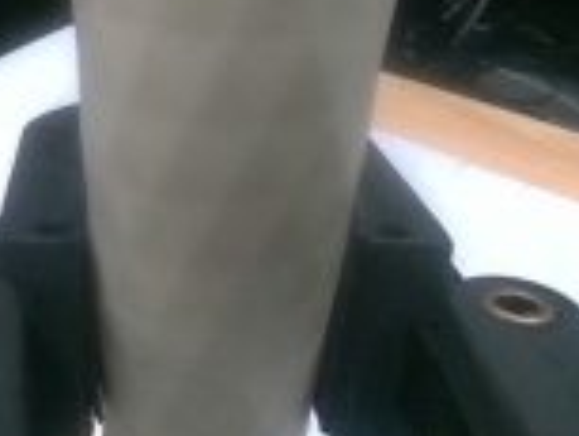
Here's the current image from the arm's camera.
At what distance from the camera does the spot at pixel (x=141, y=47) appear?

About 5.9 centimeters from the camera.

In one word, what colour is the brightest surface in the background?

White

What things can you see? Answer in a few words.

A grey-beige column-like object, black gripper parts, a metal-ringed hole, a white surface, an orange-brown strip

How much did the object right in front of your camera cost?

I can't tell its price from the photo.

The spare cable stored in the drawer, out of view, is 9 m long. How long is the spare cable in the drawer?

9 m long

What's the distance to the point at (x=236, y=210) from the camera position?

6.6 centimeters.

